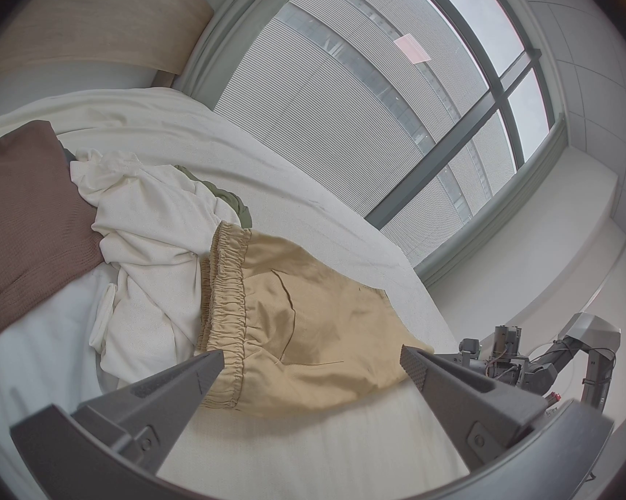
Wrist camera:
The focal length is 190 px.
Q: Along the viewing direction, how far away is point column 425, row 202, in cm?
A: 136
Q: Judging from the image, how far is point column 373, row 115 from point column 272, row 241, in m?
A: 1.25
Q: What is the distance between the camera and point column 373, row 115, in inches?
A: 40
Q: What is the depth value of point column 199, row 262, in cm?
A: 17
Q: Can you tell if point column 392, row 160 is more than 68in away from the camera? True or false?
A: False.
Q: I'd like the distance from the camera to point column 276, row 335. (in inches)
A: 6
